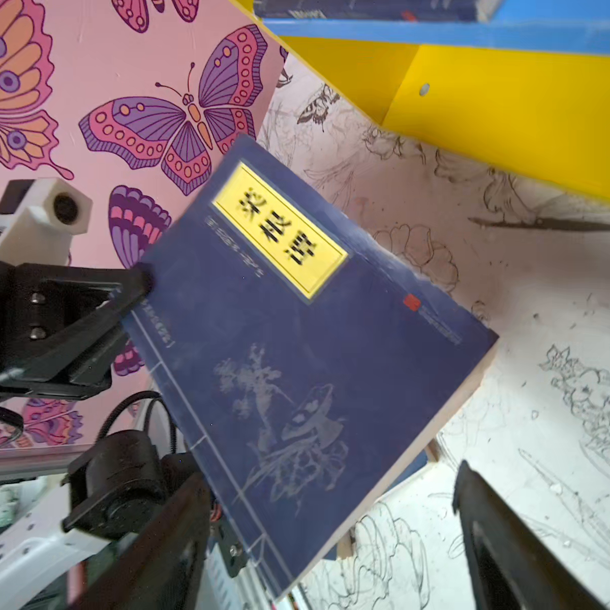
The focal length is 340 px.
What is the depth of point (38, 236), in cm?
23.8
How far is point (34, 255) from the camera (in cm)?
23.6
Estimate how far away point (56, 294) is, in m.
0.211
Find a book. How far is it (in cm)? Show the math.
Location: (315, 361)
Edges: (196, 459), (374, 241)
Apparent size = sqrt((374 - 196)**2 + (459 - 241)**2) = 281 px
Physical size ~ 12.9 cm
Distance from the camera = focal length * physical size / apparent size = 340 * 12.9 / 281 = 15.6 cm
